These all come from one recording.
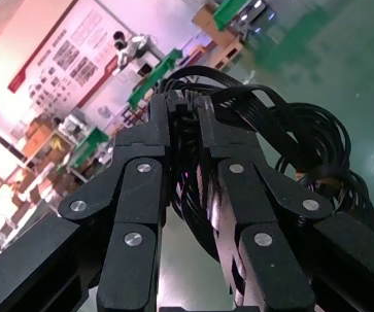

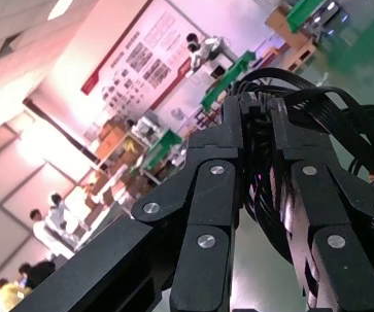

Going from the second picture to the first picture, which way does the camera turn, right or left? Right.
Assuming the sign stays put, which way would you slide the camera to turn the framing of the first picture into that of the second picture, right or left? Left.
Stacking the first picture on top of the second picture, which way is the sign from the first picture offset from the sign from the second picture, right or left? Left.
